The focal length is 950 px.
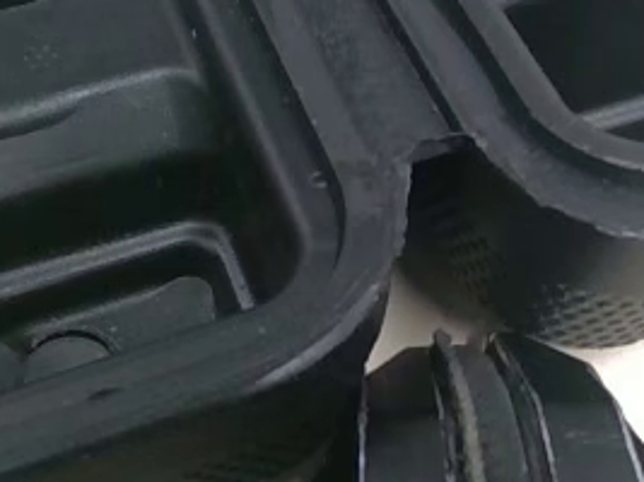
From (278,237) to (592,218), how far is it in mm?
27

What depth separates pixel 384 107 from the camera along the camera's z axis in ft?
0.278

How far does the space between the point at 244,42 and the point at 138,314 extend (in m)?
0.030

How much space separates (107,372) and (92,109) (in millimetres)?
37

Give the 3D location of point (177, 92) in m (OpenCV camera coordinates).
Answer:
(-0.015, -0.015, 0.098)

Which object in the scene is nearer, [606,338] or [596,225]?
[596,225]

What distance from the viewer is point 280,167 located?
82mm

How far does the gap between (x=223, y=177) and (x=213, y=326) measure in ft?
0.094

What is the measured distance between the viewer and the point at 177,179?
98 mm

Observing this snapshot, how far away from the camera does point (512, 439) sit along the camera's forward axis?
0.235ft

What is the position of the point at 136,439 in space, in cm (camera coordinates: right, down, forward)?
(-1.3, 1.4, 6.8)

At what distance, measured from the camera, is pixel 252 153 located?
0.087m

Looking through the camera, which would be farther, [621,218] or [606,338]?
[606,338]

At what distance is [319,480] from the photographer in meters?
0.075

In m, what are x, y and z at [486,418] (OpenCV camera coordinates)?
(0.013, 0.014, 0.073)

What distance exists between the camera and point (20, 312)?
99mm

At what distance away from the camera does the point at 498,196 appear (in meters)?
0.082

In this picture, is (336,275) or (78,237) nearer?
(336,275)

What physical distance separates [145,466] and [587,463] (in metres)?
0.034

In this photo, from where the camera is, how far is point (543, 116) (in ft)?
0.264
